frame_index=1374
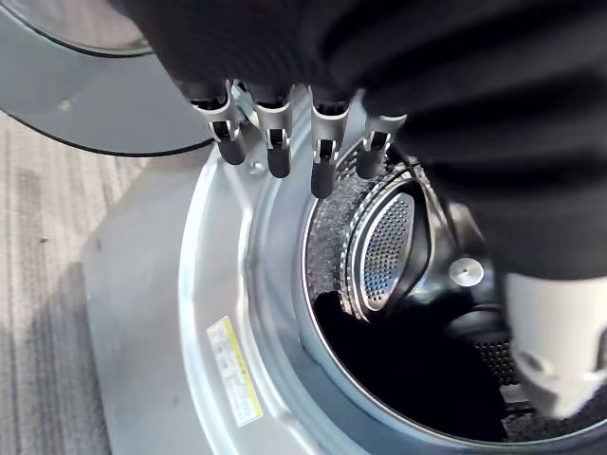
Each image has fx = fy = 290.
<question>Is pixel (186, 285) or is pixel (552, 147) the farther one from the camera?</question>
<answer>Pixel (186, 285)</answer>
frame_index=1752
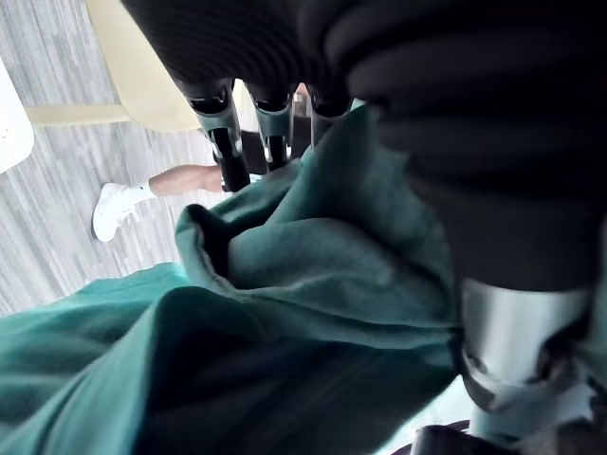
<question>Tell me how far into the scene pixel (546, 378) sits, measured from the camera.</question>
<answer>6.3 cm</answer>
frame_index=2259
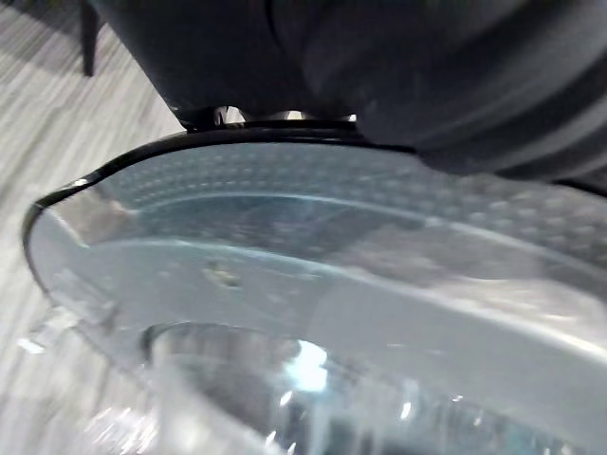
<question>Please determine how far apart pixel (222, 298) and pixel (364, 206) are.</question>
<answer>5.3 cm</answer>
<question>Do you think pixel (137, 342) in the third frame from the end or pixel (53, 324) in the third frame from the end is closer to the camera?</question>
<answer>Pixel (137, 342) in the third frame from the end</answer>
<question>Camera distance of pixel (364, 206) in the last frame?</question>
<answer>7.1 cm</answer>
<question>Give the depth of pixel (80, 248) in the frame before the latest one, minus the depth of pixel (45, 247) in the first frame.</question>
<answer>66.7 cm</answer>
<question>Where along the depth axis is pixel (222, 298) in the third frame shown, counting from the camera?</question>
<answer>9.0 cm</answer>
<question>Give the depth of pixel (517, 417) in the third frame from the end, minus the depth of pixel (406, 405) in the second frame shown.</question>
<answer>17.5 cm</answer>
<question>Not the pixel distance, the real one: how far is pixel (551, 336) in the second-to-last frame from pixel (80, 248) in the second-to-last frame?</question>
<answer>137.8 cm</answer>
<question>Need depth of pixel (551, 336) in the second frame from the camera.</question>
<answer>5.9 cm</answer>
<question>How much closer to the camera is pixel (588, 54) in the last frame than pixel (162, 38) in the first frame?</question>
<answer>2.4 cm</answer>
